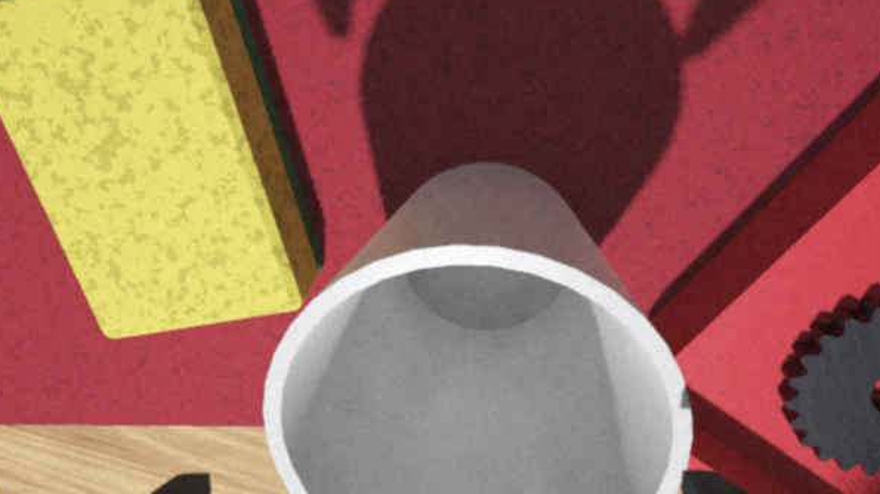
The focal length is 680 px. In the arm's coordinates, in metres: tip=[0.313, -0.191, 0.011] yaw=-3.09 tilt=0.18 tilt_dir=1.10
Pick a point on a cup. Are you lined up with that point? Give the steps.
Cup: pixel (476, 358)
Going straight down, the gripper lands at: (473, 244)
Gap right in the image ≈ 0.002 m
Gap up in the image ≈ -0.029 m
Image right, in the arm's axes = (cos(yaw), sin(yaw)) = (cos(-3.09), sin(-3.09)) = (-0.999, -0.052)
Image up, in the arm's axes = (-sin(yaw), cos(yaw)) = (0.052, -0.999)
Move = gap right * image right + gap up * image up = 0.002 * (-0.999, -0.052) + (-0.029) * (0.052, -0.999) = (-0.004, 0.029) m
New position = tip + move = (0.313, -0.191) + (-0.004, 0.029) = (0.309, -0.162) m
Length of the move = sqrt((-0.004)^2 + 0.029^2) = 0.029 m
Lined up (within 0.02 m)? 0.029 >= 0.02, so no
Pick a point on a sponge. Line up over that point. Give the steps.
Sponge: pixel (151, 142)
Going straight down, the gripper lands at: (473, 244)
Gap right in the image ≈ -0.074 m
Gap up in the image ≈ 0.034 m
Image right, in the arm's axes = (cos(yaw), sin(yaw)) = (cos(-3.09), sin(-3.09)) = (-0.999, -0.052)
Image up, in the arm's axes = (-sin(yaw), cos(yaw)) = (0.052, -0.999)
Move = gap right * image right + gap up * image up = -0.074 * (-0.999, -0.052) + 0.034 * (0.052, -0.999) = (0.076, -0.030) m
New position = tip + move = (0.313, -0.191) + (0.076, -0.030) = (0.389, -0.221) m
Length of the move = sqrt(0.076^2 + (-0.030)^2) = 0.082 m
Already lined up (within 0.02 m)? 0.082 >= 0.02, so no
